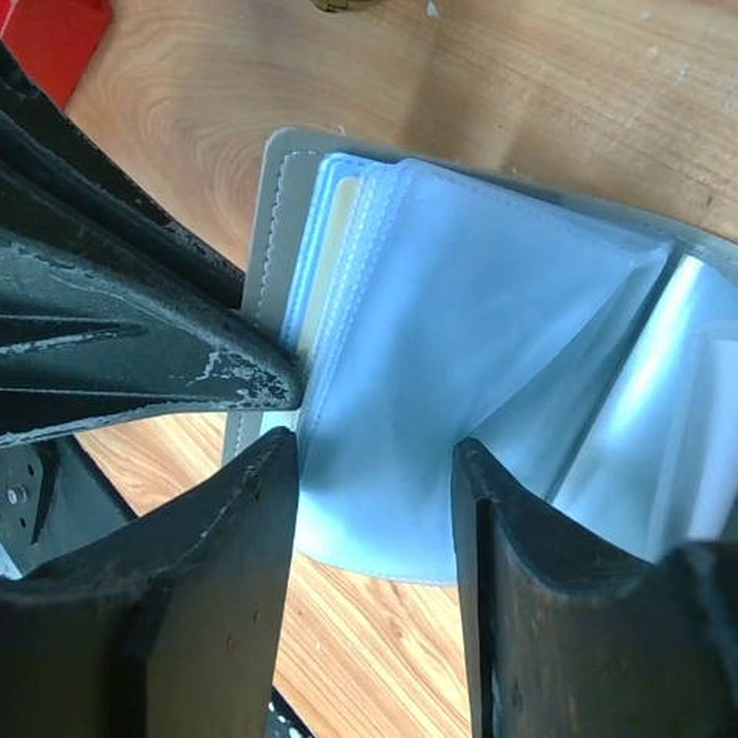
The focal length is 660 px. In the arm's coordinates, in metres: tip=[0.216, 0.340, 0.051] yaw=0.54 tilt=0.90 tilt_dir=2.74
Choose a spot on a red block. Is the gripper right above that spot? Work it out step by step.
Red block: at (46, 29)
Spot straight below the gripper: (374, 445)
Gap right in the picture ≈ -0.156 m
Gap up in the picture ≈ 0.119 m
Picture right, in the arm's axes = (cos(yaw), sin(yaw)) = (cos(0.54), sin(0.54)) = (0.858, 0.514)
Picture up, in the arm's axes = (-sin(yaw), cos(yaw)) = (-0.514, 0.858)
Move = gap right · picture right + gap up · picture up = -0.156 · (0.858, 0.514) + 0.119 · (-0.514, 0.858) = (-0.195, 0.022) m
New position = tip + move = (0.216, 0.340) + (-0.195, 0.022) = (0.021, 0.362) m
Length of the move = √((-0.195)² + 0.022²) = 0.196 m
Lined up (within 0.02 m)? 0.196 ≥ 0.02, so no
